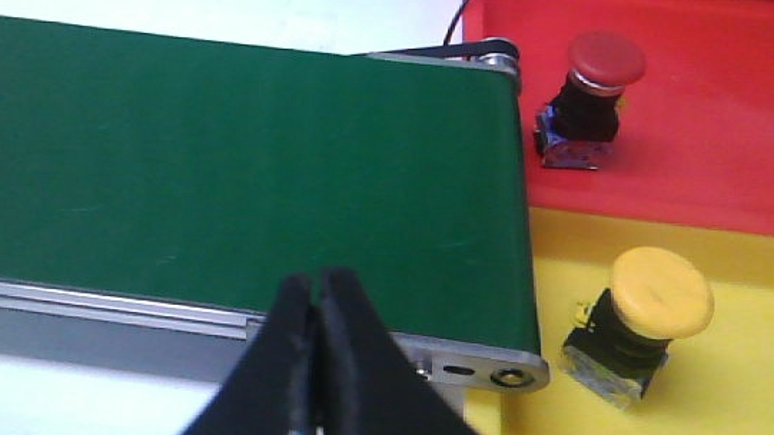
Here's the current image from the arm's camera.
Cropping away the lower part of the picture bit by bit, which of the red button at pixel 607,59 or the yellow button at pixel 661,295 is the last to remain? Answer: the red button
In a NumPy image array indexed as img[row, col] with row 0 at the top, is the row index of the red button at pixel 607,59 larger than that of the yellow button at pixel 661,295? Answer: no
